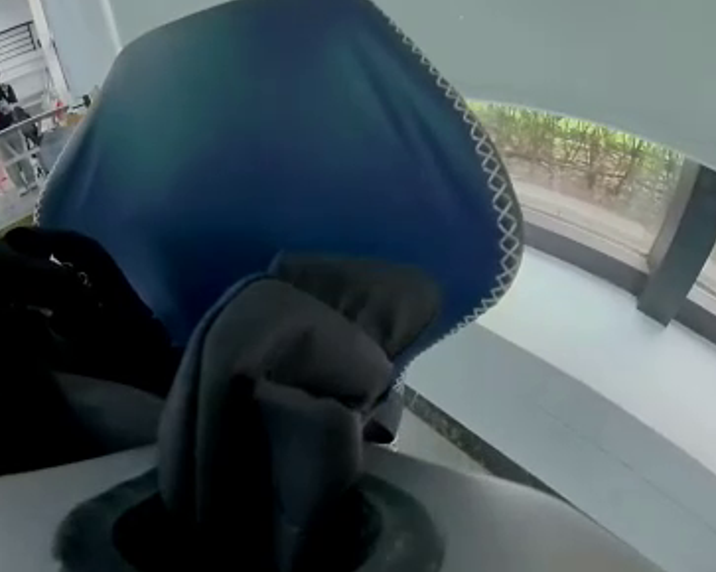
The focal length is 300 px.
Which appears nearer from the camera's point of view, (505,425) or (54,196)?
(54,196)

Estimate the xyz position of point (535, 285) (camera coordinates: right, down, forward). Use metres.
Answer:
(0.346, 0.000, 0.579)

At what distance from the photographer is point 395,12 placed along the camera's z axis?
46.9 cm

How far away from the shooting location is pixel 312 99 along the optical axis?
190 mm

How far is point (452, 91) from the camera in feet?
0.572

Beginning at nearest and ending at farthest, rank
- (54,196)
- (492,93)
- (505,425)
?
(54,196) < (492,93) < (505,425)

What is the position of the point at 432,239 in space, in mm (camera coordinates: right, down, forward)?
(49, -30, 200)

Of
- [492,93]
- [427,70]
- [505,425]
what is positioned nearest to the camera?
[427,70]

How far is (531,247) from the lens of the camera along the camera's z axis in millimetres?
661

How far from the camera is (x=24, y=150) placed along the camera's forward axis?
1.706 m

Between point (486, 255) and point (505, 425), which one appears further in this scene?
point (505, 425)

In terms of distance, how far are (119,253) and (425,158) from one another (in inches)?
11.99

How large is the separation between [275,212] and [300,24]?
145 mm

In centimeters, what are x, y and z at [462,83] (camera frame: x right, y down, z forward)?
(20.9, -35.5, 49.3)

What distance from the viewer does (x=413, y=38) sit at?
0.486m

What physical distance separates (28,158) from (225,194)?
159.51 inches

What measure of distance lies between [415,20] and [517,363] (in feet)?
2.045

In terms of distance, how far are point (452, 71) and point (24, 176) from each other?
414.0 centimetres

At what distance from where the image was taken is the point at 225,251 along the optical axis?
0.234m

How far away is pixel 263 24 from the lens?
0.175 m

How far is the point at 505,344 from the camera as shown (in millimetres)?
493

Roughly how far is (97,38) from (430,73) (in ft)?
7.791
